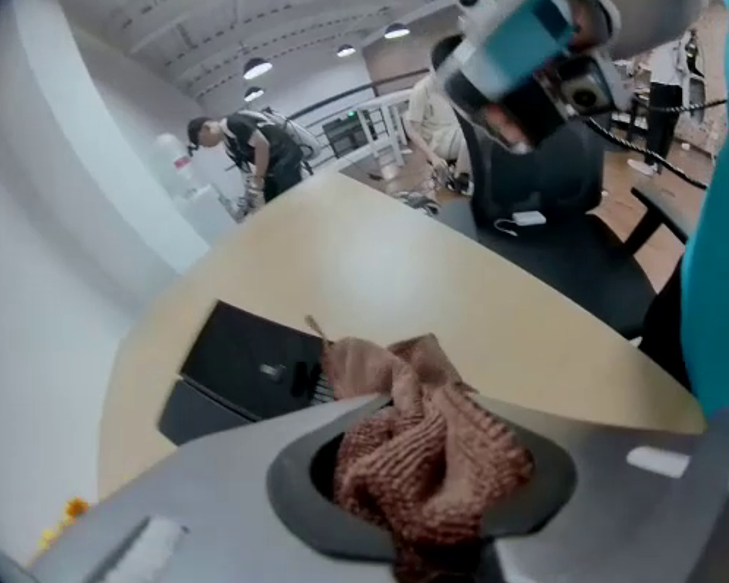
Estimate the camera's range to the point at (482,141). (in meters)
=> 0.484 meters
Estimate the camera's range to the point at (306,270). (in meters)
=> 0.326 meters
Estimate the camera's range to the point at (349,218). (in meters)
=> 0.368 meters
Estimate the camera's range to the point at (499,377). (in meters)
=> 0.139 meters
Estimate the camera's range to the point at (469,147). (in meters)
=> 0.522 meters
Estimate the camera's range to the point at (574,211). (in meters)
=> 0.486 meters
